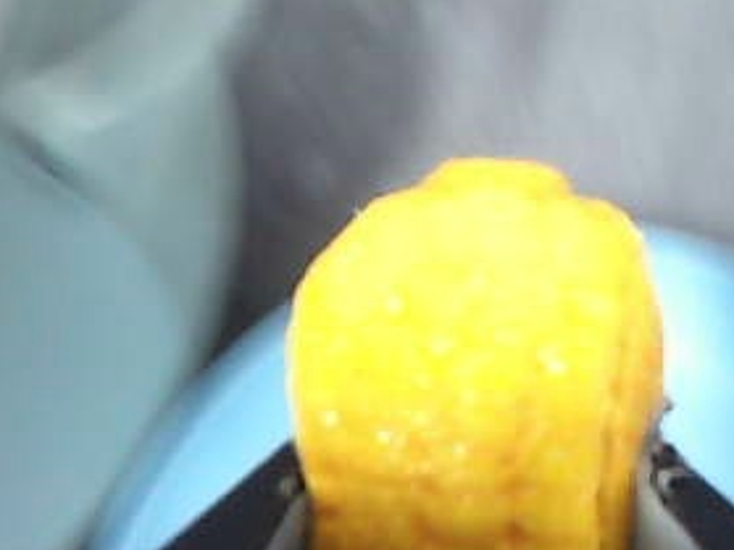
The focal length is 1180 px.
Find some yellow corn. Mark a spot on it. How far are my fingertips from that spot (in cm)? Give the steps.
Where the fingertips would meet: at (472, 467), depth ≈ 13.4 cm
Yellow corn: at (480, 332), depth ≈ 10.5 cm
Ahead = object depth - fingertip depth = 10.5 - 13.4 = -2.9 cm
Right of the fingertips ≈ 0.1 cm
Down from the fingertips ≈ -1.8 cm
Straight-line distance = √(ahead² + right² + down²) = √((-2.9)² + 0.1² + (-1.8)²) = 3.4 cm
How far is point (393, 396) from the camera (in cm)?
10.4
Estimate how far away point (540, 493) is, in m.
0.103
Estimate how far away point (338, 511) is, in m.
0.107
